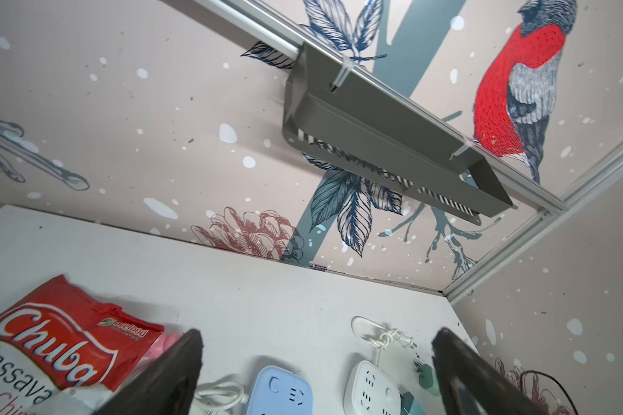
the move, not forward, that aims the claw at the blue square socket at (281, 395)? Roughly is fine. Use a full sentence.
Answer:
The end effector points straight at the blue square socket at (281, 395) after shifting 50 mm left and 312 mm down.
Tell me whether the red snack bag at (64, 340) is left or right of the end effector. Use a full sentence.
Answer:
In the photo, the red snack bag is found to the left of the gripper.
how far ahead along the gripper direction is the red snack bag
Roughly is fine. Use a full sentence.
Answer:
Along where the gripper points, the separation between its tips and the red snack bag is 127 mm.
Along the approach axis, how far is the blue square socket at (281, 395) ahead of the jaws? Roughly is fine. Use a full sentence.
Answer:
In the gripper's forward direction, the gap from the tips to the blue square socket at (281, 395) measures 136 mm.
